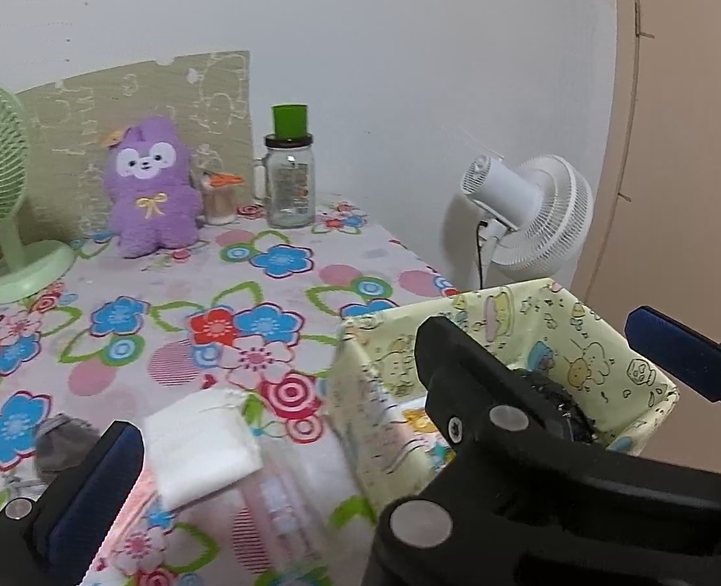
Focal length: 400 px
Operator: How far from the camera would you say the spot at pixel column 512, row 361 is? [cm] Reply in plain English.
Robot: The distance between the camera and the spot at pixel column 512, row 361 comes out to 33.0 centimetres.
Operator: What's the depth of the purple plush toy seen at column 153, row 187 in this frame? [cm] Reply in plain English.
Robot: The purple plush toy seen at column 153, row 187 lies at roughly 49.4 centimetres from the camera.
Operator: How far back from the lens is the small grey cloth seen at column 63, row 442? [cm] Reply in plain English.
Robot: The estimated depth of the small grey cloth seen at column 63, row 442 from the camera is 20.7 centimetres.
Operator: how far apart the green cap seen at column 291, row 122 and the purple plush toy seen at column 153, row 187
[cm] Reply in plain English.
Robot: The 3D distance between the green cap seen at column 291, row 122 and the purple plush toy seen at column 153, row 187 comes to 21.7 centimetres.
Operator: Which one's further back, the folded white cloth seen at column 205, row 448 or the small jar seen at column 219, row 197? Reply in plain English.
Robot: Between the folded white cloth seen at column 205, row 448 and the small jar seen at column 219, row 197, the more distant from the lens is the small jar.
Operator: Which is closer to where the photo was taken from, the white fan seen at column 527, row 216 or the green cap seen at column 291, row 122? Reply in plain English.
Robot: When the white fan seen at column 527, row 216 and the green cap seen at column 291, row 122 are compared by distance to the camera, the closer is the green cap.
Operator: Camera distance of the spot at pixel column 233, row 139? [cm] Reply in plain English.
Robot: In camera coordinates, the spot at pixel column 233, row 139 has a depth of 62.5 centimetres.
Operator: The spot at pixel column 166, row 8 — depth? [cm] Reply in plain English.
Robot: The depth of the spot at pixel column 166, row 8 is 45.5 centimetres.
